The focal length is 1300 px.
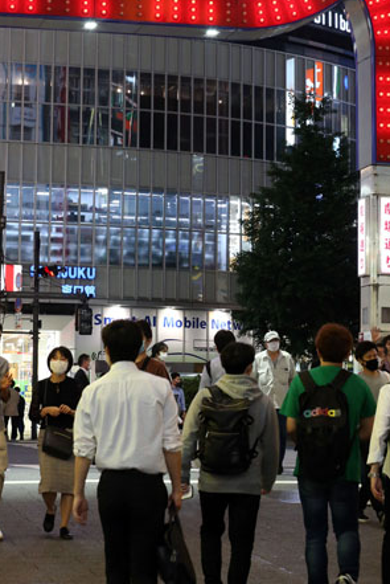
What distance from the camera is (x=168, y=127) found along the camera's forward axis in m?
66.1

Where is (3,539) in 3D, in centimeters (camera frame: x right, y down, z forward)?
(-170, 219, 1151)

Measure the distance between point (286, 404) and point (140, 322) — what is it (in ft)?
7.39

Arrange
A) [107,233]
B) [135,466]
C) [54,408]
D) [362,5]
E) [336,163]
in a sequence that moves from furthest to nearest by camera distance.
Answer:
1. [107,233]
2. [336,163]
3. [362,5]
4. [54,408]
5. [135,466]

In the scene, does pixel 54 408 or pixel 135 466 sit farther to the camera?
pixel 54 408

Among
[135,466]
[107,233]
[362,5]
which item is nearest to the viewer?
[135,466]

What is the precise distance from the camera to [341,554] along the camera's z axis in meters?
7.88

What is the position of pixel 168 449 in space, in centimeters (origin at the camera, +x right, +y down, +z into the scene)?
(-13, 79, 655)

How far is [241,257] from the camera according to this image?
4692 cm

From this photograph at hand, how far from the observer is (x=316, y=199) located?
46458 mm

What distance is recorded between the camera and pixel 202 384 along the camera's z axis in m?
13.6

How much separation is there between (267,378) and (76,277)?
153 ft

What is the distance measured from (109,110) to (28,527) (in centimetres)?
5386

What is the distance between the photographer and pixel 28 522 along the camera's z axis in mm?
12843

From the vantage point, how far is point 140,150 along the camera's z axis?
65425mm

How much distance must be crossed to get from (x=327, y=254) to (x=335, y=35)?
30.3 meters

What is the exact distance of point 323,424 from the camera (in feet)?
25.4

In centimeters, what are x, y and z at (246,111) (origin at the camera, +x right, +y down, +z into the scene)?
(270, -942, 6784)

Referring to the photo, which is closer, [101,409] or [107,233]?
[101,409]

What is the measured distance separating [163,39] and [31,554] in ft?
190

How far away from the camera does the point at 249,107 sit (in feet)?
223

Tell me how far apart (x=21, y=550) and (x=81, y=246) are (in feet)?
176

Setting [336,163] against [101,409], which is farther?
[336,163]
